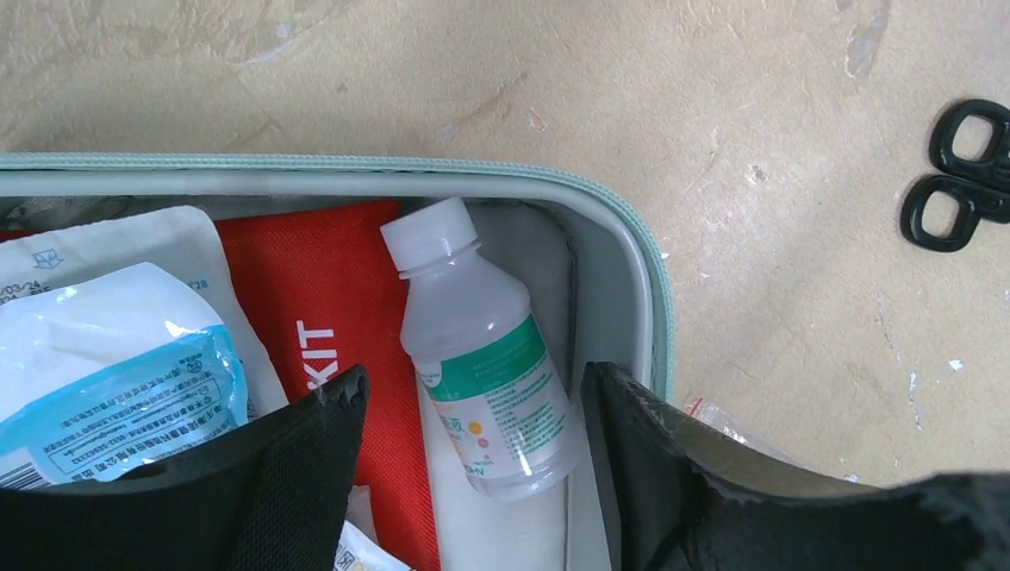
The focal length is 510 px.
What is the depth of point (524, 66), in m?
0.191
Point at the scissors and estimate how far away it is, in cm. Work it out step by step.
Pixel: (973, 181)
Edges: (955, 104), (955, 250)
Apparent span = 250 - 104 = 146 px
True span: about 6.1 cm
Depth = focal length * true span / apparent span = 510 * 6.1 / 146 = 21.3 cm
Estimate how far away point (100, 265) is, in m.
0.139
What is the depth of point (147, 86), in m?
0.180
